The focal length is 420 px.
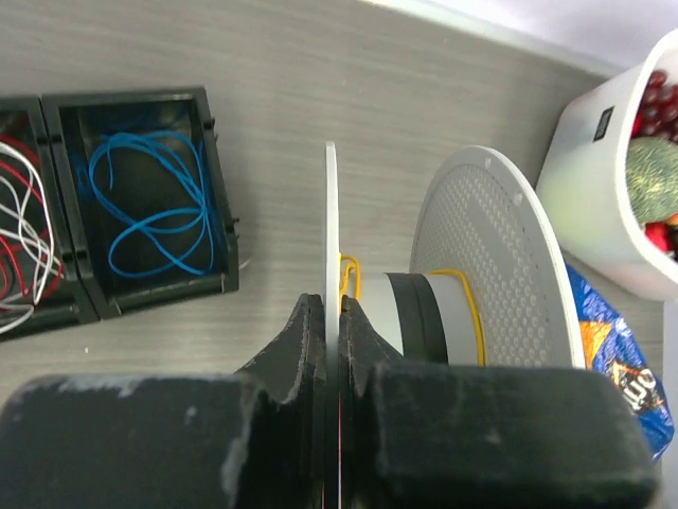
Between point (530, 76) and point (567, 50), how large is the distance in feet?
0.32

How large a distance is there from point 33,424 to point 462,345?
15.4 cm

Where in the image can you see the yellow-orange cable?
(473, 310)

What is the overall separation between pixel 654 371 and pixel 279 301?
2.022 ft

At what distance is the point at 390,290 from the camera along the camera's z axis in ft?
0.59

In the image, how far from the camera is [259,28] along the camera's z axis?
0.45 m

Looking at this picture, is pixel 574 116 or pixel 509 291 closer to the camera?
pixel 509 291

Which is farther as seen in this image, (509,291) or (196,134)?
(196,134)

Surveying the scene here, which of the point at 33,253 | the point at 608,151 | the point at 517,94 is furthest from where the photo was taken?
the point at 517,94

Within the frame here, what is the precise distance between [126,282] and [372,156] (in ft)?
0.97

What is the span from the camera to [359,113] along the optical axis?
1.595ft

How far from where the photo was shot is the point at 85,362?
0.38m

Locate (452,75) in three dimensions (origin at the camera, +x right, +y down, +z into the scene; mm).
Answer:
(146, -234, 535)

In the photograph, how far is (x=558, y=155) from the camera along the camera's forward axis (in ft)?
1.79

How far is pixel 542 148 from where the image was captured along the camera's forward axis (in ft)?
1.92

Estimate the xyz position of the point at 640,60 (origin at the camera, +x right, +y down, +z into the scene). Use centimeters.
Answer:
(47.5, -30.9, 65.1)

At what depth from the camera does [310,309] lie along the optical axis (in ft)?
0.42

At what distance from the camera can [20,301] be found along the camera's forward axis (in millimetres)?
338

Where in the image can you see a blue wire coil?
(148, 202)

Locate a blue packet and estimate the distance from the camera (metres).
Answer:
(620, 366), 0.572 metres
